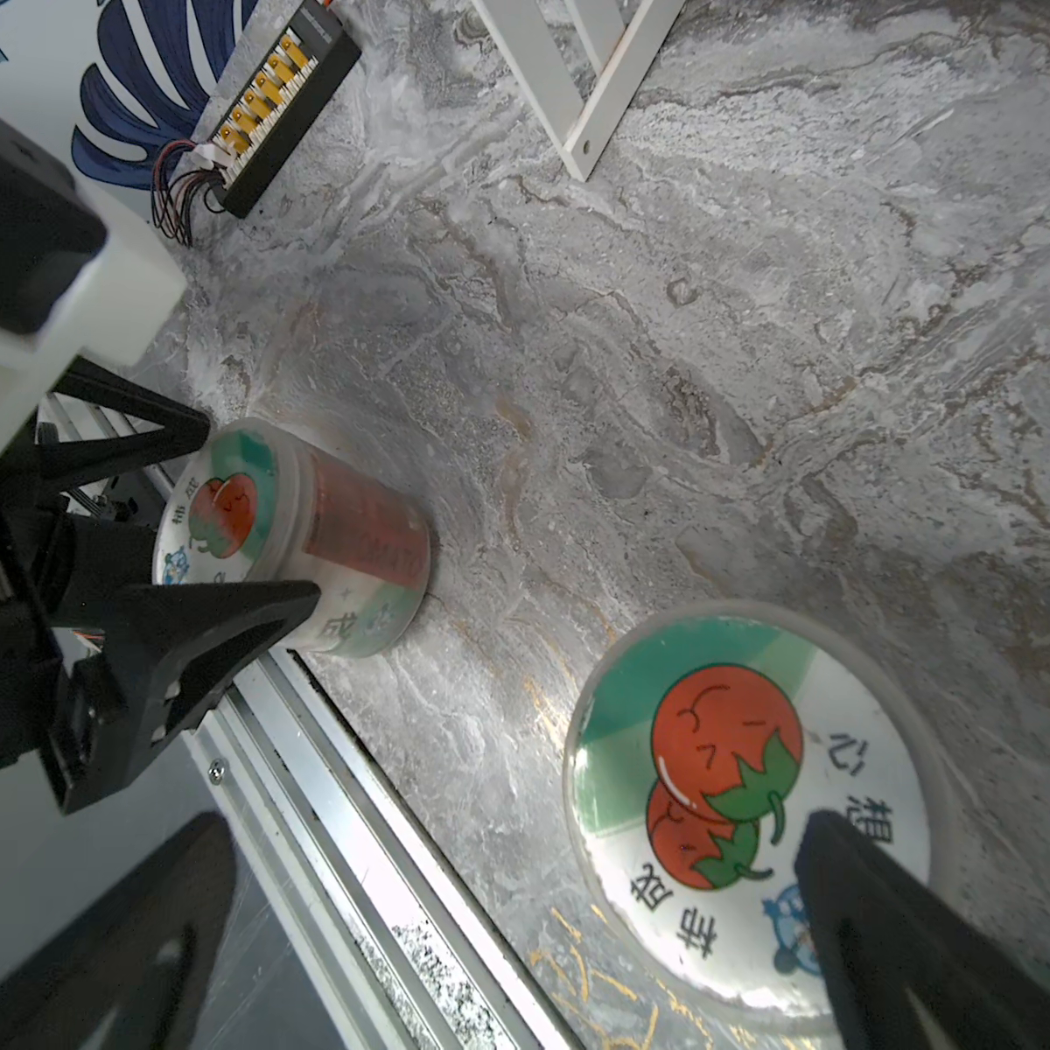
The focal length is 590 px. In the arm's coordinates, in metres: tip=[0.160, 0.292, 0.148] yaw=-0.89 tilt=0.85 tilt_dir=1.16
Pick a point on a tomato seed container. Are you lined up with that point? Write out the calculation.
Tomato seed container: pixel (272, 512)
Spot straight below the gripper: (631, 795)
Gap right in the image ≈ -0.126 m
Gap up in the image ≈ 0.078 m
Image right, in the arm's axes = (cos(yaw), sin(yaw)) = (cos(-0.89), sin(-0.89)) = (0.629, -0.777)
Image up, in the arm's axes = (-sin(yaw), cos(yaw)) = (0.777, 0.629)
Move = gap right * image right + gap up * image up = -0.126 * (0.629, -0.777) + 0.078 * (0.777, 0.629) = (-0.019, 0.147) m
New position = tip + move = (0.160, 0.292) + (-0.019, 0.147) = (0.141, 0.439) m
Length of the move = sqrt((-0.019)^2 + 0.147^2) = 0.148 m
Lined up (within 0.02 m)? 0.148 >= 0.02, so no
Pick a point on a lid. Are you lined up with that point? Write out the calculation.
Lid: pixel (733, 731)
Spot straight below the gripper: (631, 795)
Gap right in the image ≈ 0.025 m
Gap up in the image ≈ 0.015 m
Image right, in the arm's axes = (cos(yaw), sin(yaw)) = (cos(-0.89), sin(-0.89)) = (0.629, -0.777)
Image up, in the arm's axes = (-sin(yaw), cos(yaw)) = (0.777, 0.629)
Move = gap right * image right + gap up * image up = 0.025 * (0.629, -0.777) + 0.015 * (0.777, 0.629) = (0.027, -0.010) m
New position = tip + move = (0.160, 0.292) + (0.027, -0.010) = (0.187, 0.282) m
Length of the move = sqrt(0.027^2 + (-0.010)^2) = 0.029 m
Lined up (within 0.02 m)? 0.029 >= 0.02, so no
